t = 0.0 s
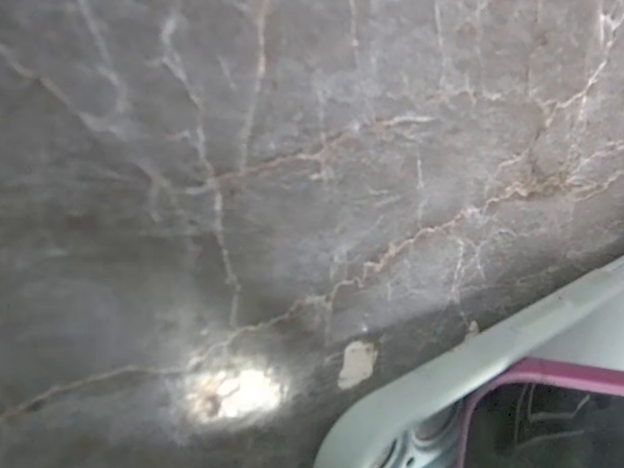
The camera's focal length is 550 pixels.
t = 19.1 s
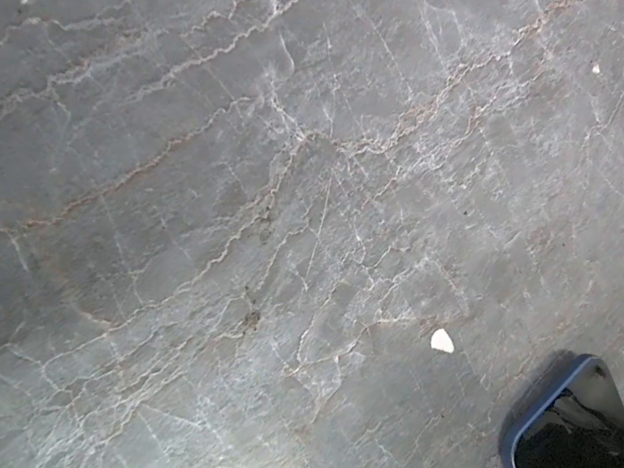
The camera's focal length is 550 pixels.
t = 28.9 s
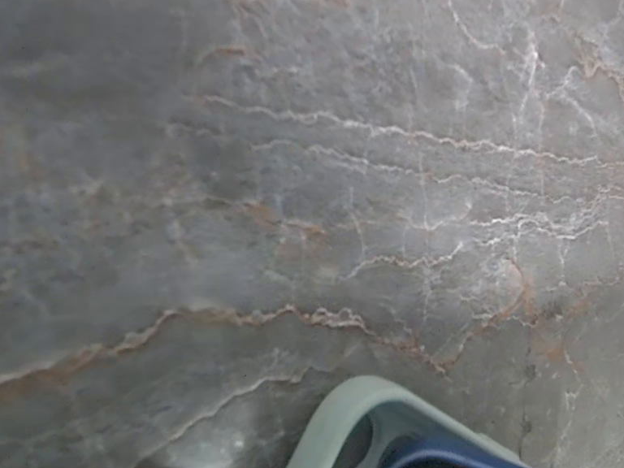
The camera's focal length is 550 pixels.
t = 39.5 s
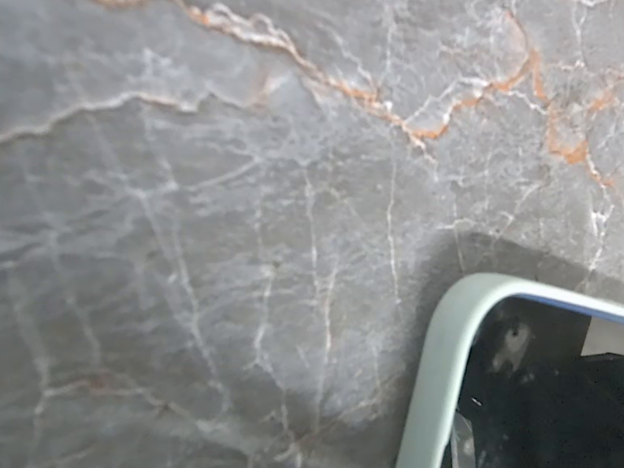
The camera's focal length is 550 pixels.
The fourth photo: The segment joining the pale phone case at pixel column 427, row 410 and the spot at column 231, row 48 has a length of 6.7 cm.
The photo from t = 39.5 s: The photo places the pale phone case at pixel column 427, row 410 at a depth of 9.9 cm.
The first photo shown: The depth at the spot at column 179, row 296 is 8.1 cm.
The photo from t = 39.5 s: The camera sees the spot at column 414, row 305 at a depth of 10.3 cm.
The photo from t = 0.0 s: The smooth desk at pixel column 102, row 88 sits 7.0 cm from the camera.
